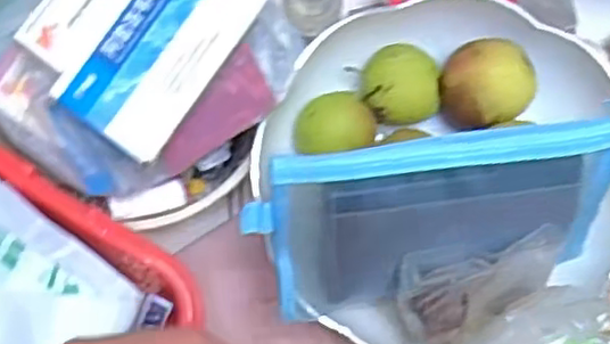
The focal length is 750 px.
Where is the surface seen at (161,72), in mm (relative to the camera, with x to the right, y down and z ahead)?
(-83, -57, 427)

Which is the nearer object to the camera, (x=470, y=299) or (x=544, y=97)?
(x=470, y=299)

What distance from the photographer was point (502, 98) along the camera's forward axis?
0.515 metres

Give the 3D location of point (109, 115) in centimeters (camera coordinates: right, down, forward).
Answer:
(-11.1, -3.3, 41.8)

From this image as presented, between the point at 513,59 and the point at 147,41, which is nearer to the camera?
the point at 147,41

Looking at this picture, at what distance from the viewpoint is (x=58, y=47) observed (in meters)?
0.425

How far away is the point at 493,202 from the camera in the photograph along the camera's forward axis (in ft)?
1.498

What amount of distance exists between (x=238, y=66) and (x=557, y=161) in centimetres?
19.3

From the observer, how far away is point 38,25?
1.393 ft

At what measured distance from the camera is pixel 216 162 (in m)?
0.547

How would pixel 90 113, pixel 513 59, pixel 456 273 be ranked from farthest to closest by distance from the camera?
pixel 513 59 → pixel 456 273 → pixel 90 113

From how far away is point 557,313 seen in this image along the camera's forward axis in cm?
45.3

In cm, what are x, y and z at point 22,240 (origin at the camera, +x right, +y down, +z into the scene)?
(-16.8, 4.1, 42.5)

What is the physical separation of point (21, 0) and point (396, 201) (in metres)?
0.271

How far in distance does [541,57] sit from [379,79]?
0.333ft

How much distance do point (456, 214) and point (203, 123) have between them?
0.161m

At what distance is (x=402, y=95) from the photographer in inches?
20.07

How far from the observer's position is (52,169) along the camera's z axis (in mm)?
469

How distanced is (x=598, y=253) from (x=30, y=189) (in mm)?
361

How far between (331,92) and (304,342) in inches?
6.96

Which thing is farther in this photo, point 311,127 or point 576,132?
point 311,127

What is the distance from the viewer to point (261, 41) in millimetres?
479

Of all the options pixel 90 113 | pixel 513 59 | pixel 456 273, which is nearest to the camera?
pixel 90 113
